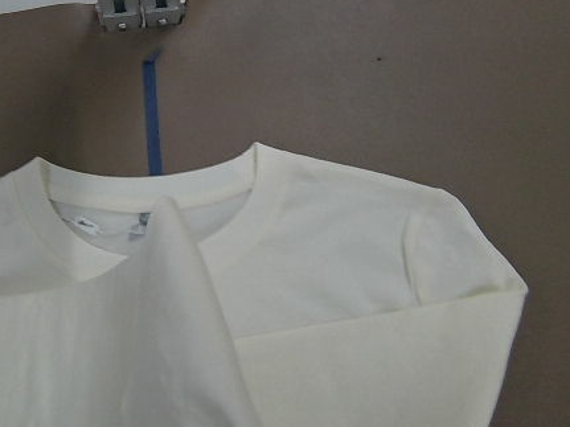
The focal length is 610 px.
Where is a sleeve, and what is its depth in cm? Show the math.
Pixel: (452, 261)
Edge pixels: (457, 200), (469, 294)
Apparent size = sqrt((469 - 457)^2 + (294 - 200)^2) = 95 px
Actual size: about 6.7 cm
Distance from the camera = focal length * actual size / apparent size = 610 * 6.7 / 95 = 43.0 cm
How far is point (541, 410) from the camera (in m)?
0.40
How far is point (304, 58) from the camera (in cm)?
49.4
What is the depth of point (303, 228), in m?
0.44
